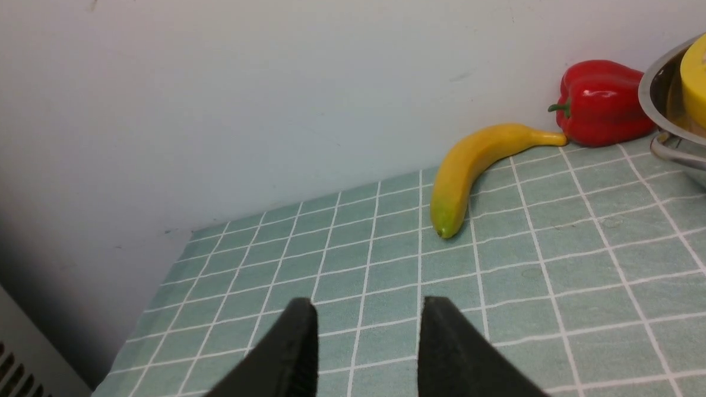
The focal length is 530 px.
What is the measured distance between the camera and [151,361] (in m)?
0.466

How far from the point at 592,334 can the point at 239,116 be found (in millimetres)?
406

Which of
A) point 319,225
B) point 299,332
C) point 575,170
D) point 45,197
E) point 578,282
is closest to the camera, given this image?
point 299,332

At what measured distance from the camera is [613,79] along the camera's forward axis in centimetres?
48.3

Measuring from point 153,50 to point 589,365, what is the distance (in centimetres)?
48.3

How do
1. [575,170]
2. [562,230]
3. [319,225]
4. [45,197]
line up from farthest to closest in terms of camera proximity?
[45,197], [319,225], [575,170], [562,230]

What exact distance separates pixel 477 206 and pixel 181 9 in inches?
13.44

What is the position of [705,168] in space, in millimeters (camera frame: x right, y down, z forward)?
(199, -17, 303)

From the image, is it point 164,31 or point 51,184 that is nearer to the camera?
point 164,31

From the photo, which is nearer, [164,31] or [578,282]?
[578,282]

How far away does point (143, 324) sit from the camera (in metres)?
0.521

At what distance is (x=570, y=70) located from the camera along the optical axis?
20.13 inches

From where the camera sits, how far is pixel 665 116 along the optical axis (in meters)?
0.397

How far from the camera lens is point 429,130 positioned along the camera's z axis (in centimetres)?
57.2

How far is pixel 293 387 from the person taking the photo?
84mm

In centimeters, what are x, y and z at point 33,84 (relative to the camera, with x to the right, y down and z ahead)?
(-34.1, -12.2, 58.0)

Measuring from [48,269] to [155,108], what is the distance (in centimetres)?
30.3

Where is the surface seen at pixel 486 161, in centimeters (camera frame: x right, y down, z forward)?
(13.2, -3.7, 52.7)

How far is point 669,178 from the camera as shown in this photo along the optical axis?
0.436 metres

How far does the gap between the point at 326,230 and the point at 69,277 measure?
397 mm

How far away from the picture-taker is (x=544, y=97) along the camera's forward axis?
21.40 inches

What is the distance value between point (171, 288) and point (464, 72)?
1.227 ft

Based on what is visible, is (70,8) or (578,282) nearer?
(578,282)
